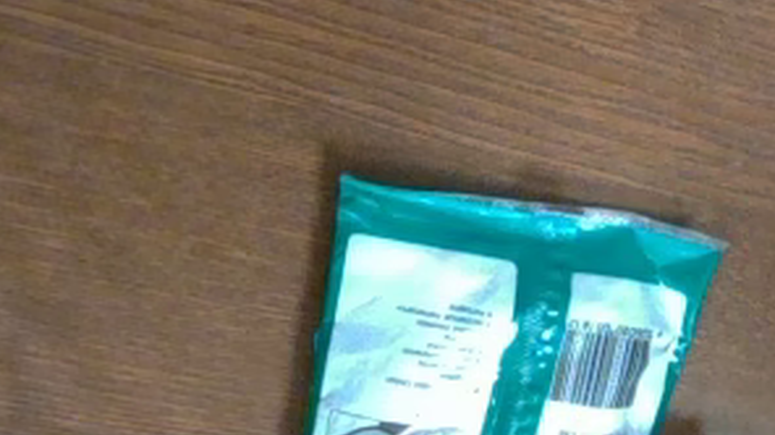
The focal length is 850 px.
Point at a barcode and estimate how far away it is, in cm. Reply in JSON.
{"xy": [608, 352], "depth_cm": 30.7}
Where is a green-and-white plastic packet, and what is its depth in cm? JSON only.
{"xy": [509, 318], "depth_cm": 29.7}
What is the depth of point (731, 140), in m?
0.316
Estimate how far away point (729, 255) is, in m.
0.324
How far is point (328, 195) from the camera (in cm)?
30.1
